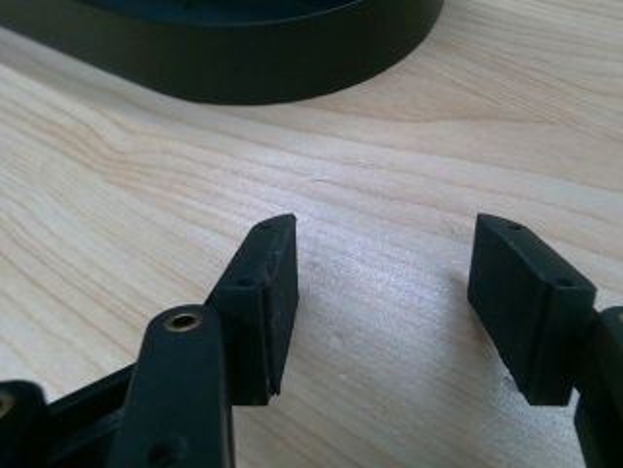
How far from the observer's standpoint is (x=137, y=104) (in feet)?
0.49

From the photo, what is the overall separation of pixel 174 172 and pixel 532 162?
11.0 centimetres

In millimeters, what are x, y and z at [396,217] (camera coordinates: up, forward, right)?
(5, 119, 24)

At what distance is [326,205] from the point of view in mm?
123

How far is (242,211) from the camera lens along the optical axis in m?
0.12

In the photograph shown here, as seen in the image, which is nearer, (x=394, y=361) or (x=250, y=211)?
(x=394, y=361)

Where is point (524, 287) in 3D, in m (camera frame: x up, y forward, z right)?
(-0.009, 0.070, 0.037)

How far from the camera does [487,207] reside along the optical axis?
0.389ft

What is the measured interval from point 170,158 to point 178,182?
10mm

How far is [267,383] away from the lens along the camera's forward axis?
2.86 inches

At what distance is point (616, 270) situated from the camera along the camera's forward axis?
4.18 inches

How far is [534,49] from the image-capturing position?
15.0 cm

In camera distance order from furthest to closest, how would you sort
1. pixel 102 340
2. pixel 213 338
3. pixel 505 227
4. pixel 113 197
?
1. pixel 113 197
2. pixel 102 340
3. pixel 505 227
4. pixel 213 338

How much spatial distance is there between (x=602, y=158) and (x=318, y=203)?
90 mm

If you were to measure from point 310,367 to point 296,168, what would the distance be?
60 mm

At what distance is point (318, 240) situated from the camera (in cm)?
11.8

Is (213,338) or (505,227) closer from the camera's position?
(213,338)

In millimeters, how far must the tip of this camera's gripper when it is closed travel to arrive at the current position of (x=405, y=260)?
7

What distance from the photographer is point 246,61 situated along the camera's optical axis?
128 millimetres

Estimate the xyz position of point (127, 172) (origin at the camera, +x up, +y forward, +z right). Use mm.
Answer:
(19, 135, -56)

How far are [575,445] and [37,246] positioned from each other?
0.15 m

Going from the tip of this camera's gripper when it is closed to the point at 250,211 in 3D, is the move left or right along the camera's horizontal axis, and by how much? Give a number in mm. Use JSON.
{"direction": "left", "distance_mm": 36}

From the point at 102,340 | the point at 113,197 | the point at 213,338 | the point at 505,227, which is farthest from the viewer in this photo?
the point at 113,197

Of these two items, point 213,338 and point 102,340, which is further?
point 102,340

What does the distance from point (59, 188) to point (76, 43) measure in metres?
0.05

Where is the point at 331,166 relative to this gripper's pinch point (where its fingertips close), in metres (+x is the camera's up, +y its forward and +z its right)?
(0.027, 0.019, -0.013)

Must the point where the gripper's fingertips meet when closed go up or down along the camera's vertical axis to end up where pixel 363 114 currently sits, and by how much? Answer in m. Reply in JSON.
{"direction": "up", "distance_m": 0.046}
